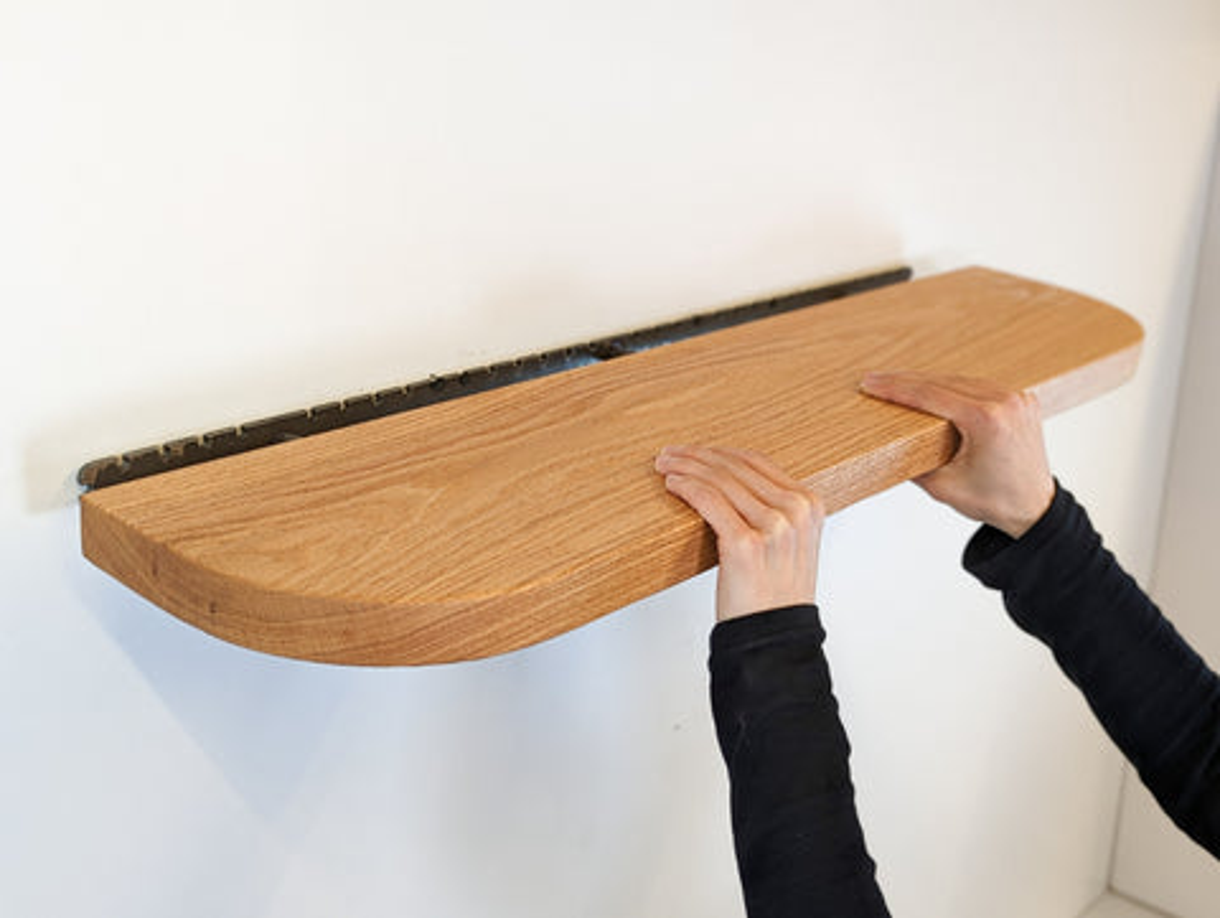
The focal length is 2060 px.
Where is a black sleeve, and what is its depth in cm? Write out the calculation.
Location: (789, 771)
Edge pixels: (758, 616), (817, 916)
Apparent span = √((817 − 758)² + (916 − 616)²) = 306 px
Real span ≈ 18.9 cm
Distance from the camera = focal length × real span / apparent span = 2060 × 18.9 / 306 = 127.2 cm
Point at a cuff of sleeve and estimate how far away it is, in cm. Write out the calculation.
Location: (1023, 550)
Edge pixels: (972, 573), (1076, 504)
Apparent span = √((1076 − 972)² + (573 − 504)²) = 125 px
Real span ≈ 9.5 cm
Distance from the camera = focal length × real span / apparent span = 2060 × 9.5 / 125 = 156.6 cm
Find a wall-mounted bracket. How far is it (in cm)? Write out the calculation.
Location: (458, 382)
Edge pixels: (77, 474), (908, 275)
Apparent span = √((908 − 77)² + (474 − 275)²) = 854 px
Real span ≈ 55.1 cm
Distance from the camera = focal length × real span / apparent span = 2060 × 55.1 / 854 = 132.9 cm
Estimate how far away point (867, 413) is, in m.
1.383
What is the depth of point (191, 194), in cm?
123.8
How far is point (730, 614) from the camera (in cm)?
127.8
